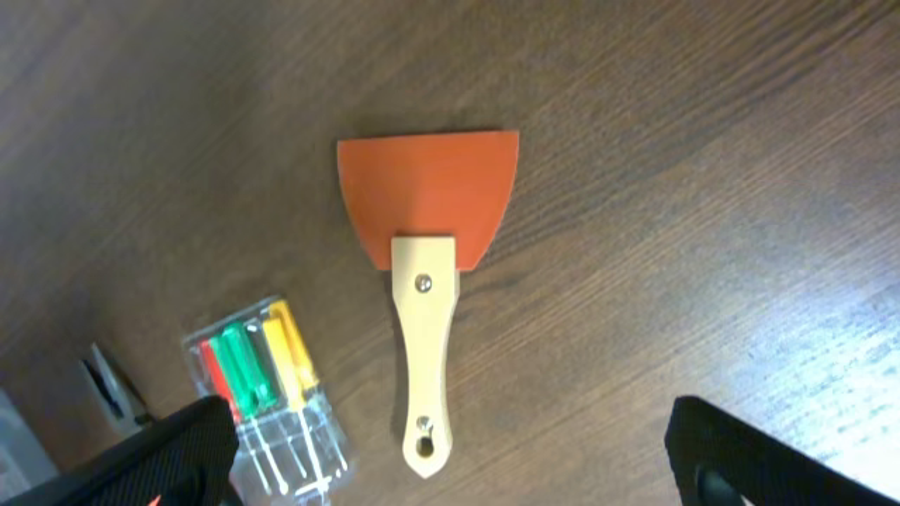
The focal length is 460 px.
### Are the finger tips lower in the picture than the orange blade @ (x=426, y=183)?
Yes.

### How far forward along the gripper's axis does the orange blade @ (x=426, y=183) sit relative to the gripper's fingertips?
Close to 6.3 inches.

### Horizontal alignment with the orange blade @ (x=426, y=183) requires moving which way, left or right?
Left.

